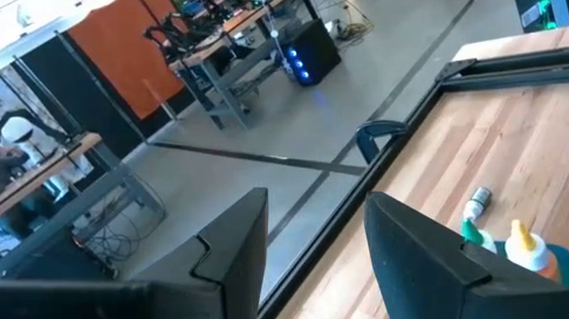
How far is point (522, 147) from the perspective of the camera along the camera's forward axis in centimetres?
49.6

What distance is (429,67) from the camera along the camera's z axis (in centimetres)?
276.3

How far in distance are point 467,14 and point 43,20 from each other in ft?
13.786

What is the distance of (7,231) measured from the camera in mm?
2724

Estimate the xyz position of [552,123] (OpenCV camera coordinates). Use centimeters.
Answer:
(36.2, -4.9, 50.2)

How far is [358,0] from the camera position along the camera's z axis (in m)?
4.997

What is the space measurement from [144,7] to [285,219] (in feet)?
10.845

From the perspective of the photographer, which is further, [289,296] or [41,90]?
[41,90]

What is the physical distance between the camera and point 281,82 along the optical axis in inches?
169.59

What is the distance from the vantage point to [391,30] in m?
3.769

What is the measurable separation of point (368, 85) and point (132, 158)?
337.8 cm

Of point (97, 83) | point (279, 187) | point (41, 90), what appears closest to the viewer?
point (279, 187)

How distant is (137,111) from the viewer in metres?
4.540

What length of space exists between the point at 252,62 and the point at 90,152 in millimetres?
1639

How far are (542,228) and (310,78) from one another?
336.7 centimetres

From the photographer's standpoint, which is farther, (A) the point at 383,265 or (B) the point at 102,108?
(B) the point at 102,108

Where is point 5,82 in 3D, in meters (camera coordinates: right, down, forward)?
(-2.673, -0.740, 3.596)

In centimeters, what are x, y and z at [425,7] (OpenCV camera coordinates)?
(144.8, -156.3, 379.4)

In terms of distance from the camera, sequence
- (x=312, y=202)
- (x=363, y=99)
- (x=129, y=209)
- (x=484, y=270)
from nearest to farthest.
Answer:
(x=484, y=270) < (x=312, y=202) < (x=363, y=99) < (x=129, y=209)

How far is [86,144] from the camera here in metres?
2.612

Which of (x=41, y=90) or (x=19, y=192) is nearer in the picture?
(x=19, y=192)

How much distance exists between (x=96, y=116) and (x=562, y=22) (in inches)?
171.45

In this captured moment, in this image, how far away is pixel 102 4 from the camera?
4.230m
